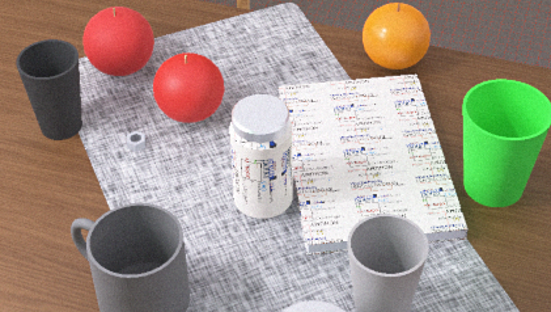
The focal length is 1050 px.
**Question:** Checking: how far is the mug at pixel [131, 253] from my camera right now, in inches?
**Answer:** The mug at pixel [131, 253] sits about 39.7 inches away.

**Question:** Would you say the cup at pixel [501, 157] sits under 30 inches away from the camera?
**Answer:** no

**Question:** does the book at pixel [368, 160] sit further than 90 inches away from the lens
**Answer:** no

